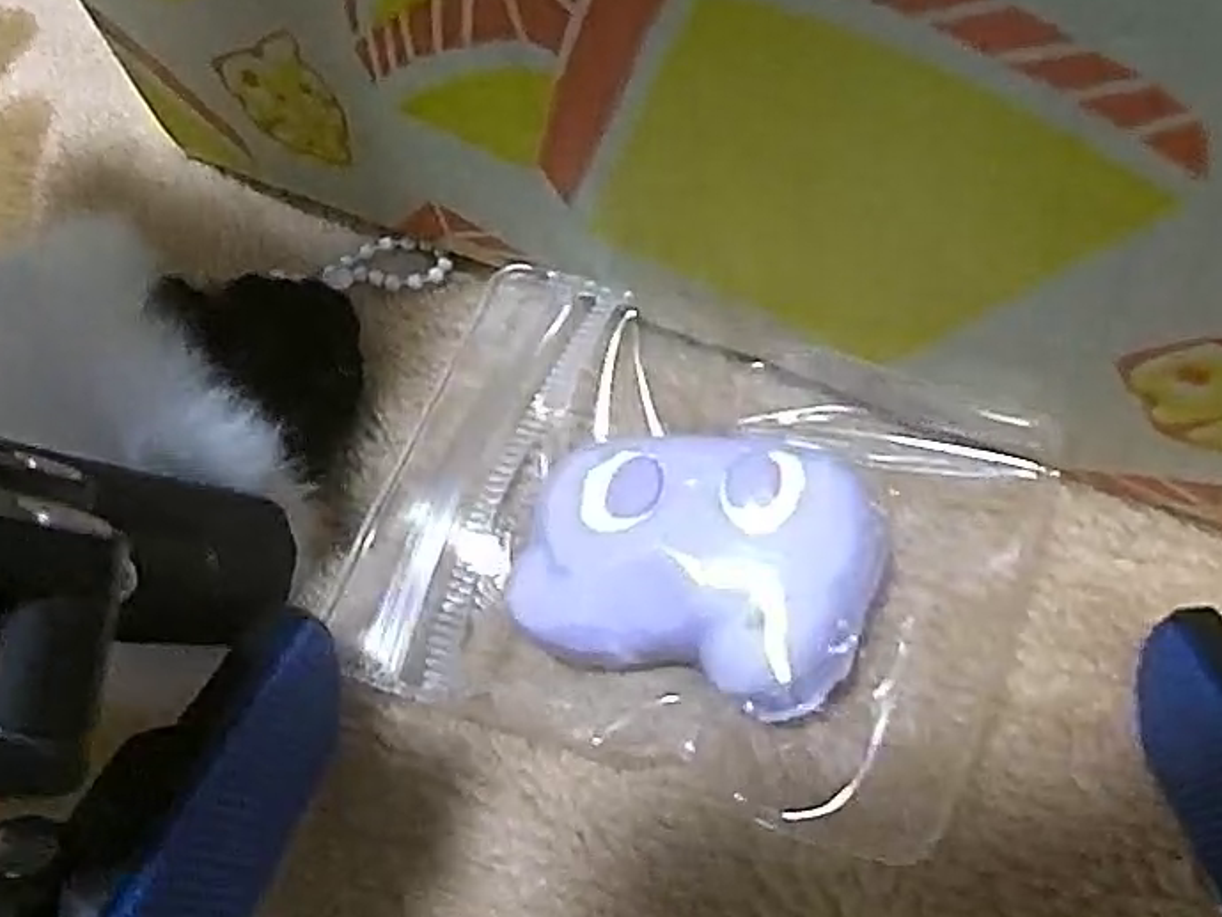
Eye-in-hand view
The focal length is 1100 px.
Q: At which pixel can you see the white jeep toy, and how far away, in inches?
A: No white jeep toy visible
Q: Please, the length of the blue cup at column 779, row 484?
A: Not visible
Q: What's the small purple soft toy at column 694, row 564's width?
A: 1.1 inches
